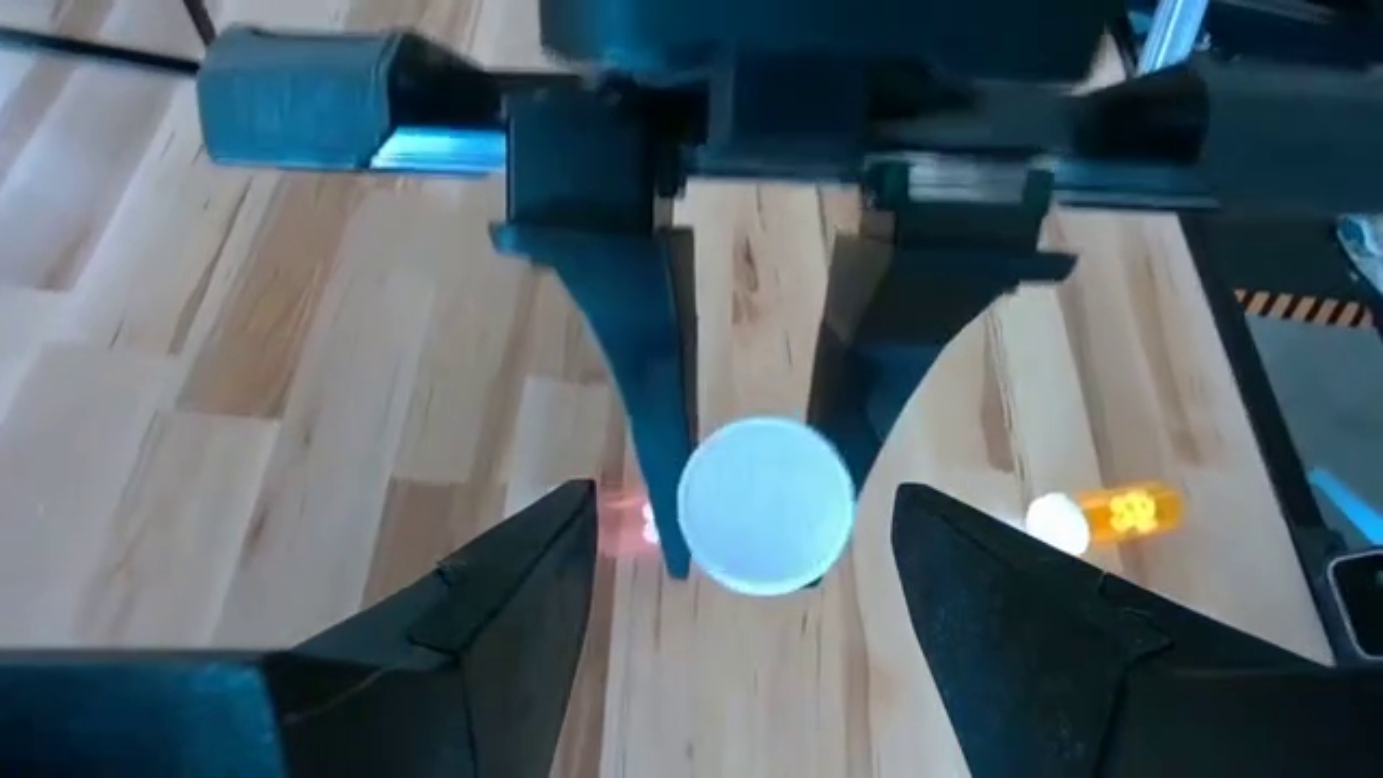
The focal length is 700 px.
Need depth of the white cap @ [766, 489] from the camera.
107 millimeters

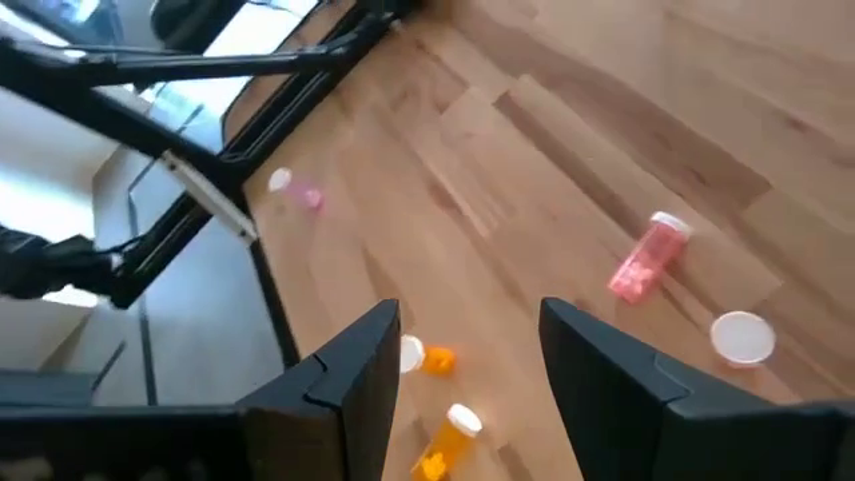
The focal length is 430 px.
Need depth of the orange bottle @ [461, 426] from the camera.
325 millimeters

